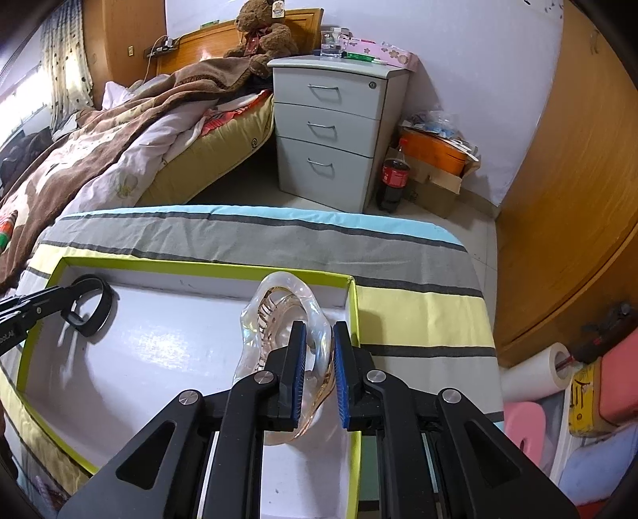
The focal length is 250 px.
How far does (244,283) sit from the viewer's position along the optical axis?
0.502ft

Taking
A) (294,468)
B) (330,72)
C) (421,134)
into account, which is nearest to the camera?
(294,468)

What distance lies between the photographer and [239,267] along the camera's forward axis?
0.14 meters

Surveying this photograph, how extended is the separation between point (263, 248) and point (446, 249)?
0.17m

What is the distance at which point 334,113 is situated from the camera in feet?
2.21

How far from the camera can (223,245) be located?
0.20 metres

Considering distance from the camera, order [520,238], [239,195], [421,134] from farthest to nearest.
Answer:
[239,195]
[421,134]
[520,238]

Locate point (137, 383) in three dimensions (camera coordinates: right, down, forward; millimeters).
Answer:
(-123, 79, 121)

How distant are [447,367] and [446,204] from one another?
0.99 meters

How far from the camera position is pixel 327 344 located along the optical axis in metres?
0.11

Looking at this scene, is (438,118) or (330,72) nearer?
(330,72)

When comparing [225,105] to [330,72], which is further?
[225,105]

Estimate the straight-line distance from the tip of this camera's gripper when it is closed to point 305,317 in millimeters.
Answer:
13

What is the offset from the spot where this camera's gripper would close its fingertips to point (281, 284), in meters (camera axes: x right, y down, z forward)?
(-0.021, -0.028, 0.003)

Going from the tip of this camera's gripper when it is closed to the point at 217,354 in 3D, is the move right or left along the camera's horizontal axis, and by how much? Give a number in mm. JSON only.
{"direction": "left", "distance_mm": 65}

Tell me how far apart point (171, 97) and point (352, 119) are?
60.2 centimetres

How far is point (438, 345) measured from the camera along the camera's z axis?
0.15 m

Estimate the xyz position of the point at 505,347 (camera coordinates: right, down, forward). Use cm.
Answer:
(56.1, 23.5, 54.6)

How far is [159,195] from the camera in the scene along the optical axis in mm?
548

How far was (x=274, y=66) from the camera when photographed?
59.6cm

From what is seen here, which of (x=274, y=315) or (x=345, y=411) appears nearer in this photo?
(x=345, y=411)

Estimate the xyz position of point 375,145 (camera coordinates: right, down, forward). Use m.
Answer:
(0.187, -0.397, 0.709)

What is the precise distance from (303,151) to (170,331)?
0.84 m

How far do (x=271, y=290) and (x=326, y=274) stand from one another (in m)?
0.03

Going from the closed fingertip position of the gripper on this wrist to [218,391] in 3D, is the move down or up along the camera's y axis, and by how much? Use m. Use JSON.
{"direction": "down", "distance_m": 0.038}

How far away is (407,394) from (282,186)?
105.4 centimetres

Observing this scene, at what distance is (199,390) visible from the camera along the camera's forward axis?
0.13 meters
